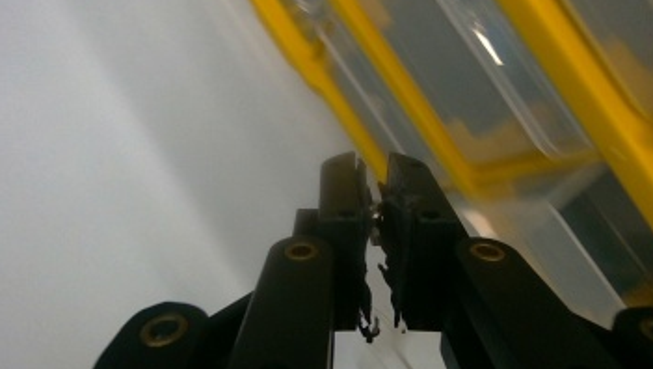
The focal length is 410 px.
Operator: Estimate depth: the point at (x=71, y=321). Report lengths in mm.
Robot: The camera is 281 millimetres from the point at (x=71, y=321).
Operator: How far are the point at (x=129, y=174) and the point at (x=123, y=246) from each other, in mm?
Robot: Best guess: 52 millimetres.
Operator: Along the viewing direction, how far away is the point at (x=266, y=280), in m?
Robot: 0.064 metres.
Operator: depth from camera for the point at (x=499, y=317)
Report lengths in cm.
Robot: Roughly 5.6 centimetres.
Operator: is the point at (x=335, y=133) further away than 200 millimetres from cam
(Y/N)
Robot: Y
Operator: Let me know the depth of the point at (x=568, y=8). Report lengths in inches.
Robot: Somewhere near 4.4 inches.
